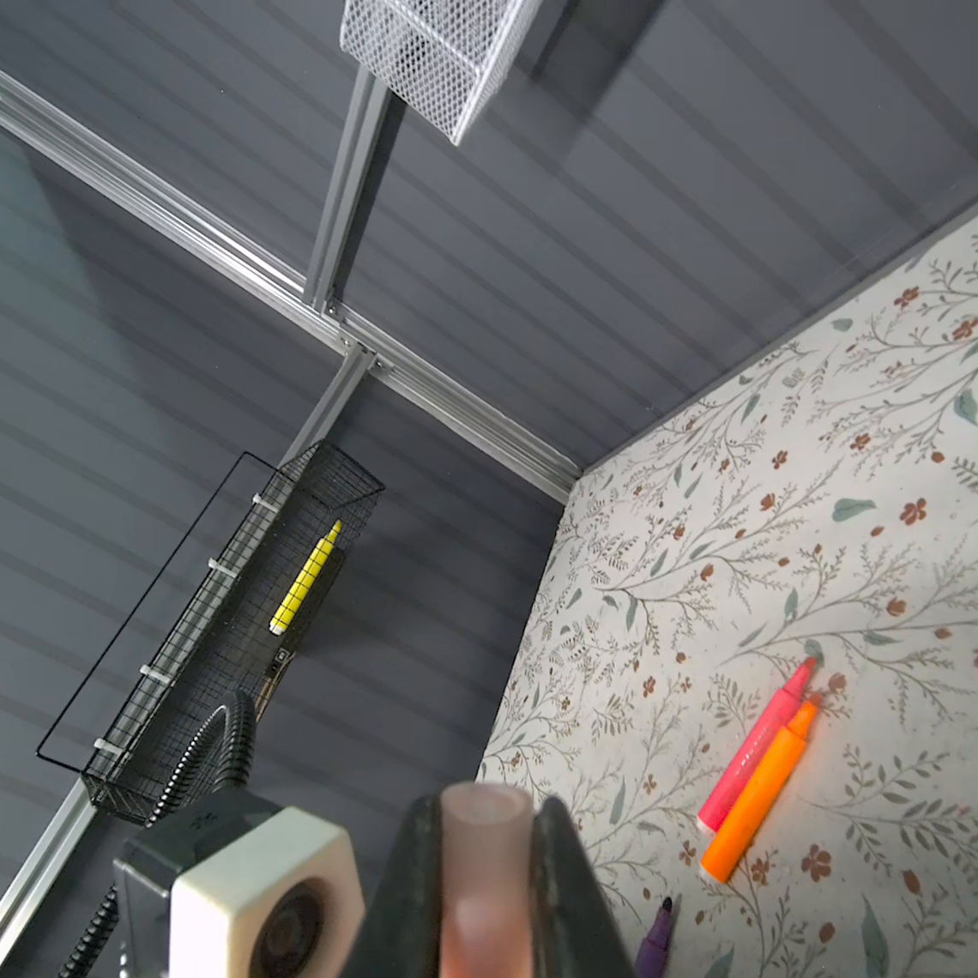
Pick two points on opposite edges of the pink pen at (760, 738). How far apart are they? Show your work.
Real size: about 12.1 cm
Edges: (703, 827), (814, 658)
Apparent size = sqrt((814 - 703)^2 + (827 - 658)^2) = 202 px
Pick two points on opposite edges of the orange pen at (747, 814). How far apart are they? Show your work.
Real size: about 11.6 cm
Edges: (708, 879), (815, 702)
Apparent size = sqrt((815 - 708)^2 + (879 - 702)^2) = 207 px
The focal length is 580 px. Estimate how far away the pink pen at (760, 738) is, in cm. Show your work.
Distance = focal length * real size / apparent size = 580 * 12.1 / 202 = 34.7 cm
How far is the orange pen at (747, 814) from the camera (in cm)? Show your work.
Distance = focal length * real size / apparent size = 580 * 11.6 / 207 = 32.5 cm
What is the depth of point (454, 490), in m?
0.867
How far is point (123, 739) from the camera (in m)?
0.597
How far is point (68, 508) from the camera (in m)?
0.647
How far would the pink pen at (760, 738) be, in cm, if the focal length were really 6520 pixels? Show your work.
Distance = focal length * real size / apparent size = 6520 * 12.1 / 202 = 390.6 cm
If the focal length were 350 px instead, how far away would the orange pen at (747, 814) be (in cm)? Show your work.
Distance = focal length * real size / apparent size = 350 * 11.6 / 207 = 19.6 cm
